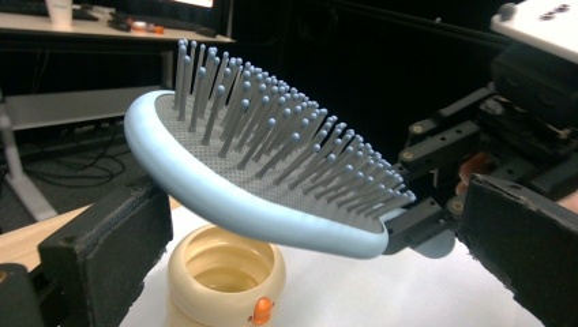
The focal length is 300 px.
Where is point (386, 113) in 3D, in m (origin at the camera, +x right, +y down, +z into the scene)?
(0.428, -0.213, 1.276)

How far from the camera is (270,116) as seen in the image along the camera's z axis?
3.64 inches

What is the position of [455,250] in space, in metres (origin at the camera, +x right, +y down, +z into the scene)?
(0.282, 0.147, 0.492)

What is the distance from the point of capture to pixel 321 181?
0.10 meters

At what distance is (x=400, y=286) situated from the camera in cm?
39.9

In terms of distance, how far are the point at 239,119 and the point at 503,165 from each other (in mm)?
154

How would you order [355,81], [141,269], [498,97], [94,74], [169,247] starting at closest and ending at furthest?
1. [141,269]
2. [498,97]
3. [169,247]
4. [355,81]
5. [94,74]

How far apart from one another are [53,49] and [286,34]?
969mm

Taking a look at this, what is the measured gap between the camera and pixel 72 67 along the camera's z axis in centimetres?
142.2

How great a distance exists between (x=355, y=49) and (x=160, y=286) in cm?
126.2

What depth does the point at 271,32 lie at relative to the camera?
1.52 meters

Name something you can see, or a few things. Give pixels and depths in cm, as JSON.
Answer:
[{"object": "jar", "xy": [225, 273], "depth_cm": 28.9}]

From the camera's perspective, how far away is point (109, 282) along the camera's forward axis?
6.0 cm

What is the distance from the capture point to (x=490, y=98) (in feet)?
0.58

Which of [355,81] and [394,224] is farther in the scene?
[355,81]

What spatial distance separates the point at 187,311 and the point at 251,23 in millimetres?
1579

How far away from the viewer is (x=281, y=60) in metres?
1.52

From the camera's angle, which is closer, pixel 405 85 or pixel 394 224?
pixel 394 224
